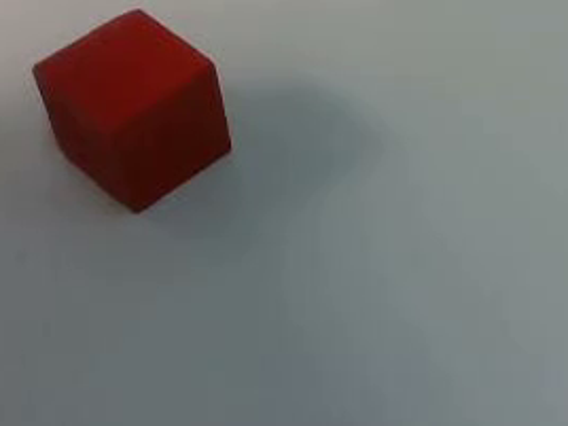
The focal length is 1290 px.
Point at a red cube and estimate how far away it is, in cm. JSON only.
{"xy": [134, 107], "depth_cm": 47.7}
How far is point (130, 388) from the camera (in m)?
0.456
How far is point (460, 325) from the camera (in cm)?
47.2
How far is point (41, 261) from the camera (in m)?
0.494
